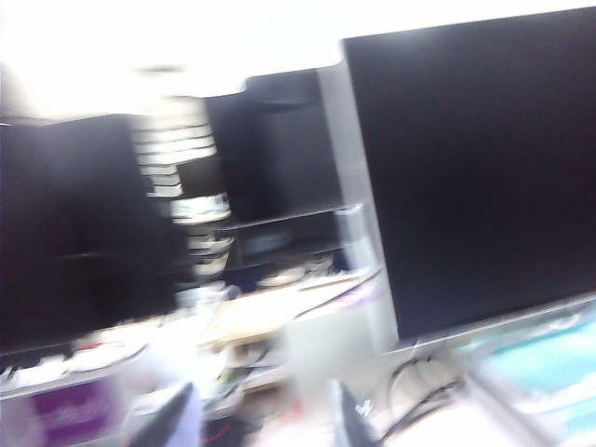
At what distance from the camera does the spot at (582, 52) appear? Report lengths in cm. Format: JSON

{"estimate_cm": 43.4}

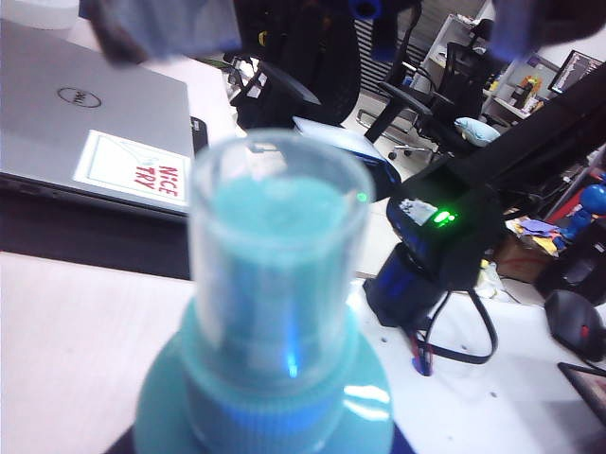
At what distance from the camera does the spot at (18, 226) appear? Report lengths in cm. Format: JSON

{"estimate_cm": 29.2}

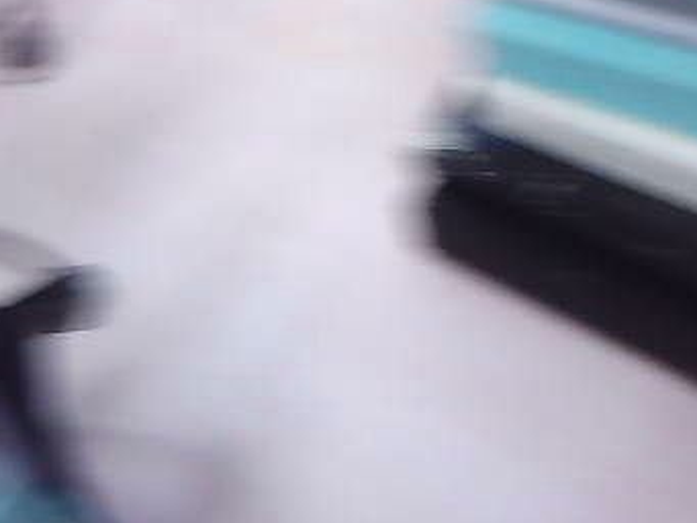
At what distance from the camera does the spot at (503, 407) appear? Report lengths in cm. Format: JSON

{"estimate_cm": 32.8}

